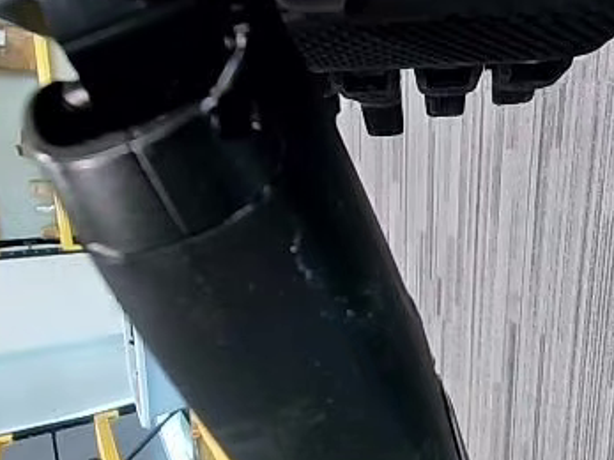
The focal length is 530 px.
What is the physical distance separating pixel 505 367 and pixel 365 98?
0.87 meters

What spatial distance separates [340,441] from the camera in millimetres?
65

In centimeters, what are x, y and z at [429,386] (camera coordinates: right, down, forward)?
(1.6, 2.1, 6.8)

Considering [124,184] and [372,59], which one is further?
[372,59]

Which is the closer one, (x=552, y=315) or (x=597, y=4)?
(x=597, y=4)

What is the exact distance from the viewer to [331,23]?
0.07 meters

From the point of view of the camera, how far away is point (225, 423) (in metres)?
0.07

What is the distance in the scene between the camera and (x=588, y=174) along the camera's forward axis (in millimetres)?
714

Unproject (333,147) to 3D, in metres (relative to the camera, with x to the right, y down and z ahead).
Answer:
(0.003, -0.009, 0.061)

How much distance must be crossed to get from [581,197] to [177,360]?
78.1 centimetres

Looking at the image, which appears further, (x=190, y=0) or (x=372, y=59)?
(x=372, y=59)

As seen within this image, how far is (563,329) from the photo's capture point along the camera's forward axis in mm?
767

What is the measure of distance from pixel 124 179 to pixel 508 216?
0.88 meters

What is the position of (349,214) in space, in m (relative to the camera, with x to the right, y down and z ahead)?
(0.005, -0.002, 0.060)

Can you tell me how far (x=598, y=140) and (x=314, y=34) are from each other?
2.467 ft

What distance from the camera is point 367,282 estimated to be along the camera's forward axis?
2.39 inches

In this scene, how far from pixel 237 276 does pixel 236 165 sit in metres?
0.01

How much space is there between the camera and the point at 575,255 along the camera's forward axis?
740mm

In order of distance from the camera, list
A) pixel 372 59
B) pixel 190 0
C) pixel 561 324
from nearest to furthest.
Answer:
pixel 190 0 → pixel 372 59 → pixel 561 324

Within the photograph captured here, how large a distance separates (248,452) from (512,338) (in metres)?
0.89

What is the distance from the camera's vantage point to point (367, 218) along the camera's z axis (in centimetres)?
6.3

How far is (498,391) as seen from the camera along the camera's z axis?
90.2 centimetres

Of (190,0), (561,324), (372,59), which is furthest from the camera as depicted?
(561,324)
